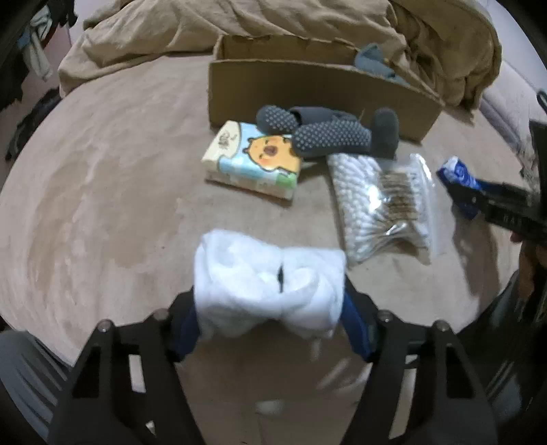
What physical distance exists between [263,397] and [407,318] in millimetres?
113

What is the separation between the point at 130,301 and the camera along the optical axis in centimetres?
10.4

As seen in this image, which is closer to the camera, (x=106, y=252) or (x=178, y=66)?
(x=106, y=252)

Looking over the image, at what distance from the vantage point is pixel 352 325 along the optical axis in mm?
80

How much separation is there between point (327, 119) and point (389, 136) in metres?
0.046

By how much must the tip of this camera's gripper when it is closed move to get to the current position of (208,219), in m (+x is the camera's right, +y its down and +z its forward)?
(-0.042, -0.036, 0.003)

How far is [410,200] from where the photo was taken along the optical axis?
0.392 ft

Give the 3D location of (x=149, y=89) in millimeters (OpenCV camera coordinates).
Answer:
(-174, -188, 218)

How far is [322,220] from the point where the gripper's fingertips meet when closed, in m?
0.051

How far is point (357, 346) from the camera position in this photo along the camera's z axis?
0.072m

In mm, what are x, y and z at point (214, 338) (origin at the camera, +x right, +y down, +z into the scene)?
(-33, 67, 105)

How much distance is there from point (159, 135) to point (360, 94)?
188 millimetres

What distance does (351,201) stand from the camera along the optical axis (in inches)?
4.98

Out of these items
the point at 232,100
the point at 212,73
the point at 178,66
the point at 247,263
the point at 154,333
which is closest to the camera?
the point at 154,333

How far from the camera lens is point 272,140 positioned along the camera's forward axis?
134mm

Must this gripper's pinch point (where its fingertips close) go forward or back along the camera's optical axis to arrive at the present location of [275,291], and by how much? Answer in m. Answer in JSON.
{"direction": "back", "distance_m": 0.043}

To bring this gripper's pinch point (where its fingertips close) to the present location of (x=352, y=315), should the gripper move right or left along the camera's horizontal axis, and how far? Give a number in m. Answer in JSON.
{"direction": "right", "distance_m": 0.036}

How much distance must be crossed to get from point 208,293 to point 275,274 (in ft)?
0.105

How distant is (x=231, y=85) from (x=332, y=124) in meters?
0.083

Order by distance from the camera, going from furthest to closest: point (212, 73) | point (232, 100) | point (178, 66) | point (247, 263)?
point (178, 66) → point (232, 100) → point (212, 73) → point (247, 263)

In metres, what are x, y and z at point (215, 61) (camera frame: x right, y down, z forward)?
(-0.041, -0.116, 0.116)

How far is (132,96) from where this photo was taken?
0.210 metres

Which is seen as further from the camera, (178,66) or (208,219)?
(178,66)

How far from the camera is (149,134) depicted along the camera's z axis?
0.165 m

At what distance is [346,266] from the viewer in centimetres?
13.1

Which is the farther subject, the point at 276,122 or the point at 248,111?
the point at 248,111

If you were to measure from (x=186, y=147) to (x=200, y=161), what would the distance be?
0.074 ft
